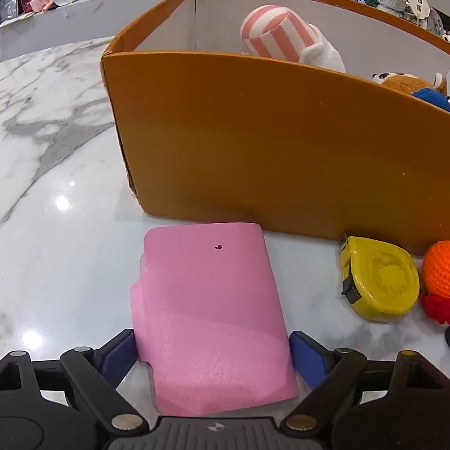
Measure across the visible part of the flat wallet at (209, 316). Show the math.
Real size ≈ 7.1 cm
Edge pixels: (134, 330), (280, 303)
Size in the image = √((280 - 134)² + (330 - 303)²) = 148 px
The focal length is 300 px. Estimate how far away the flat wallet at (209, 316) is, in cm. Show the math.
Depth = focal length · real size / size in the image = 300 · 7.1 / 148 = 14.4 cm
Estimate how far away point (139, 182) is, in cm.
16.4
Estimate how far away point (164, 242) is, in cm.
15.2
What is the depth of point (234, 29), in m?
0.219
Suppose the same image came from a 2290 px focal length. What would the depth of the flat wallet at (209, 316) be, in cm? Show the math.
Depth = focal length · real size / size in the image = 2290 · 7.1 / 148 = 109.9 cm
